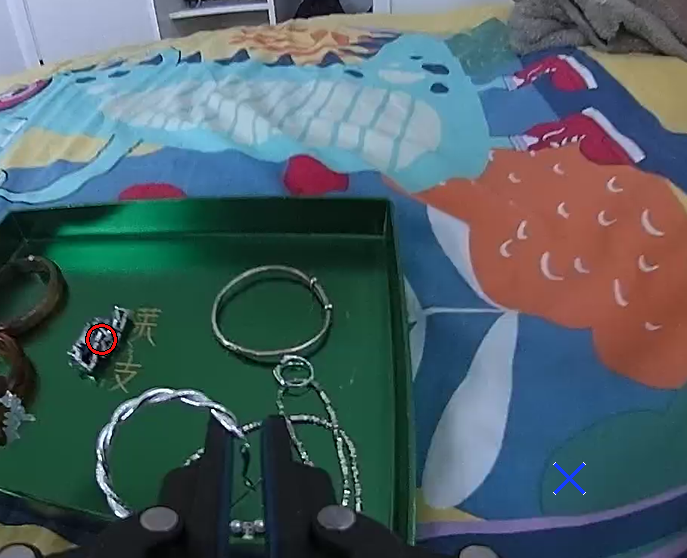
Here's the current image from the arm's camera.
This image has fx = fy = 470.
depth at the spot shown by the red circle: 0.236 meters
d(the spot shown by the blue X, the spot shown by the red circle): 0.254 meters
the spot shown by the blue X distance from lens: 0.177 meters
